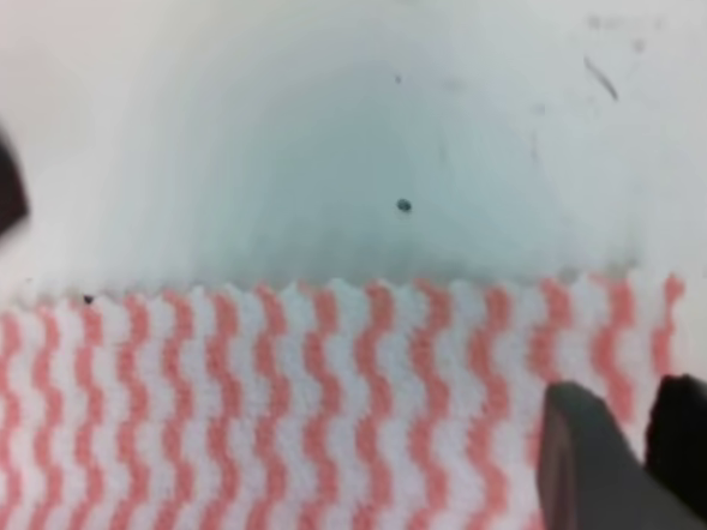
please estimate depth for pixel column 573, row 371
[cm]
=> 17cm from the camera.
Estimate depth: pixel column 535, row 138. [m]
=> Estimated at 0.19m.
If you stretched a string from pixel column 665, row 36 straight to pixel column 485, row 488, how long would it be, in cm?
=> My estimate is 12cm.
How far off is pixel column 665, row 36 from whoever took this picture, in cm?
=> Approximately 18cm.
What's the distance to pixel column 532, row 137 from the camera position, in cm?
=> I'd say 19cm.
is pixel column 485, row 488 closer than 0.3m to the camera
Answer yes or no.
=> yes
